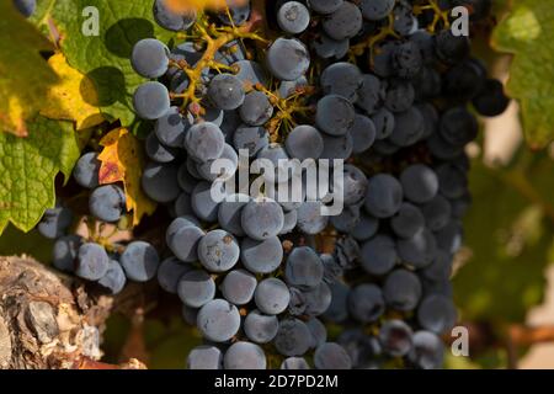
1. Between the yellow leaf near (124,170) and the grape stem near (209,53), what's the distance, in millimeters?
about 52 millimeters
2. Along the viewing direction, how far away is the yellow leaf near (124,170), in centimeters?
about 46.3 centimeters
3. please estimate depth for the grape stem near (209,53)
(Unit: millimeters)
about 438 millimeters
